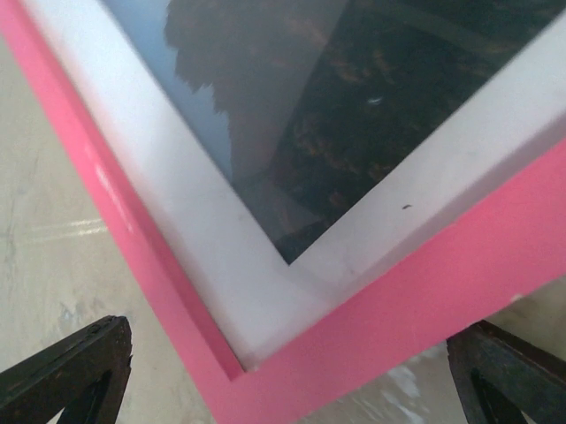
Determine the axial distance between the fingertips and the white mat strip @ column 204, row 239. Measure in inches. 2 in
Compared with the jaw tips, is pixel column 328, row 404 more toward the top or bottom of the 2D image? bottom
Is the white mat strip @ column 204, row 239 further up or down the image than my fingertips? up
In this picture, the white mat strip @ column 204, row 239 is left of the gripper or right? left
